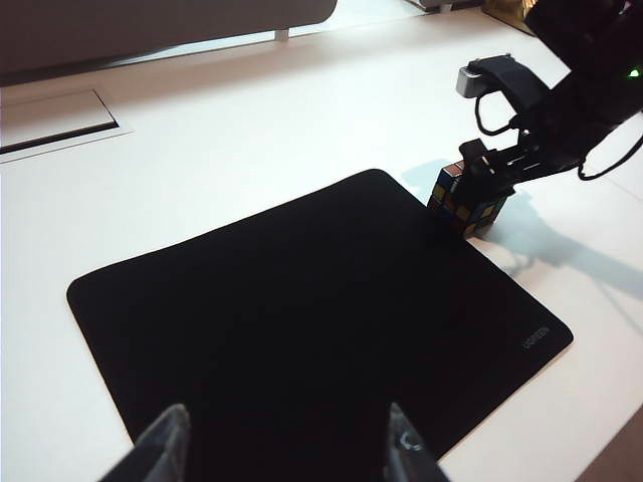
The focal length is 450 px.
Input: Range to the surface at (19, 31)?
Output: 53.1 centimeters.
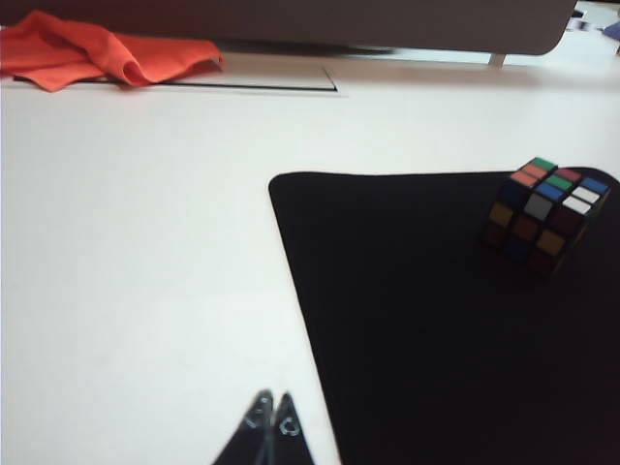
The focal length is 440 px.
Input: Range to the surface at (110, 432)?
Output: 20.3 centimeters.
